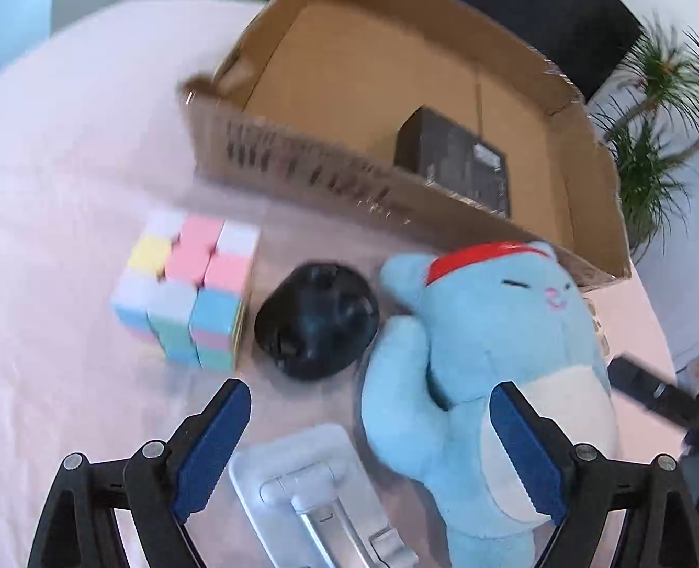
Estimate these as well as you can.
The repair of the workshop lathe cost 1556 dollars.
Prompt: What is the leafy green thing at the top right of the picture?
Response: It is a plant with long, narrow leaves.

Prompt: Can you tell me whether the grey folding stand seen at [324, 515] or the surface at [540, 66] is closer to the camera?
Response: the grey folding stand seen at [324, 515]

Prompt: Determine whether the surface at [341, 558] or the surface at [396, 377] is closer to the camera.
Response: the surface at [341, 558]

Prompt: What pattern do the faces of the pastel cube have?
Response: A grid of coloured squares

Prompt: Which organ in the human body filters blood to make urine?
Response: The kidney

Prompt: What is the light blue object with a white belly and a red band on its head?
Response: It is a plush toy.

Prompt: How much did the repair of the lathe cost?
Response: The repair cost 1556 dollars.

